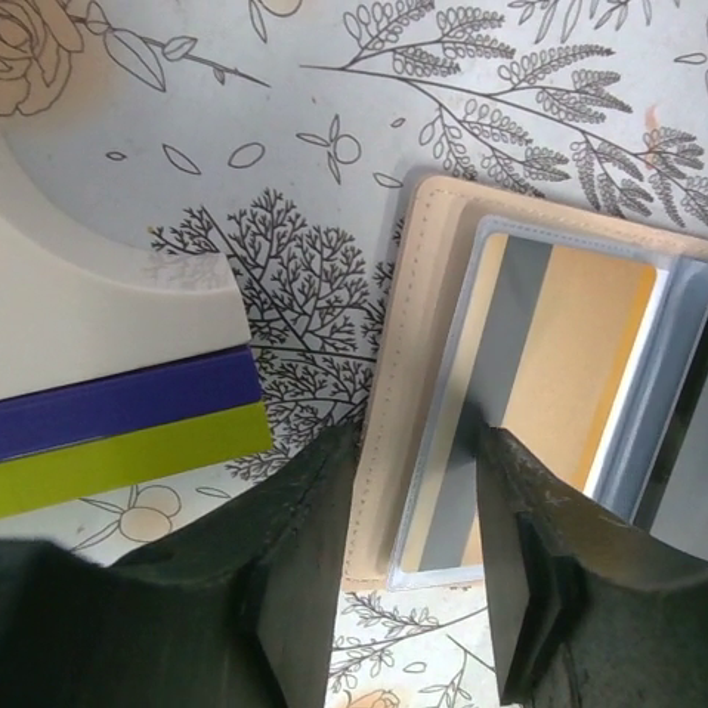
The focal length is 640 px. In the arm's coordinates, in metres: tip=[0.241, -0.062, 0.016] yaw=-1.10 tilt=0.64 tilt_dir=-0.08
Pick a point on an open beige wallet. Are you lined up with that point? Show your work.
Open beige wallet: at (424, 327)
Spot straight below the gripper: (408, 430)
Offset right in the image ≈ 0.004 m
Offset up in the image ≈ 0.026 m
Image right, in the arm's axes = (cos(yaw), sin(yaw)) = (cos(-1.10), sin(-1.10)) = (0.454, -0.891)
Image up, in the arm's axes = (-sin(yaw), cos(yaw)) = (0.891, 0.454)
Move = offset right × image right + offset up × image up = 0.004 × (0.454, -0.891) + 0.026 × (0.891, 0.454) = (0.025, 0.008) m
New position = tip + move = (0.241, -0.062) + (0.025, 0.008) = (0.266, -0.054) m
Length of the move = √(0.025² + 0.008²) = 0.026 m
Lined up (within 0.02 m)? 0.026 ≥ 0.02, so no
